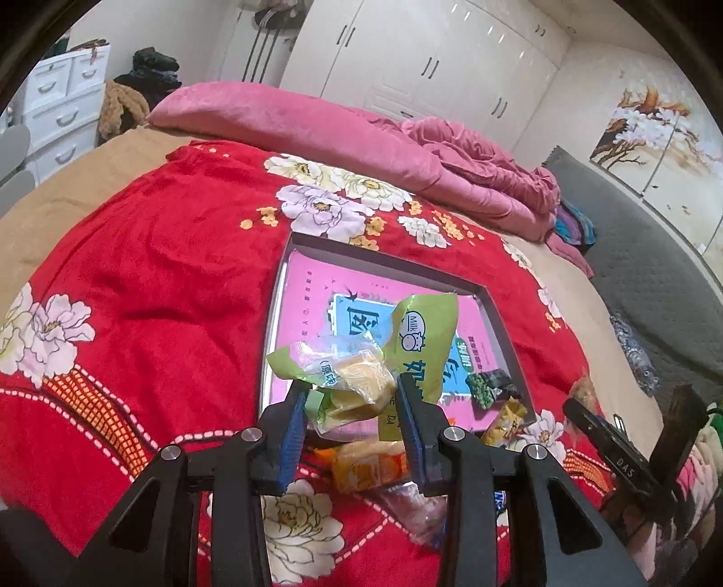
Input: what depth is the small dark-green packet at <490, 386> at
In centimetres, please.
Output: The camera is 28 cm from the small dark-green packet at <490, 386>.
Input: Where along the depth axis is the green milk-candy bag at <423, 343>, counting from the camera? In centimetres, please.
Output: 13 cm from the camera.
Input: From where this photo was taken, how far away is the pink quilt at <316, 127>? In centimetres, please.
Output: It's 55 cm away.
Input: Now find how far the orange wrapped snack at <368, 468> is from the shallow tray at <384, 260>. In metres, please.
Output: It's about 0.26 m.
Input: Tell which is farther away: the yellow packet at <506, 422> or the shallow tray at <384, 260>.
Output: That's the shallow tray.
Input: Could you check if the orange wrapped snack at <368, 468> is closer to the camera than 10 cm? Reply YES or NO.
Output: NO
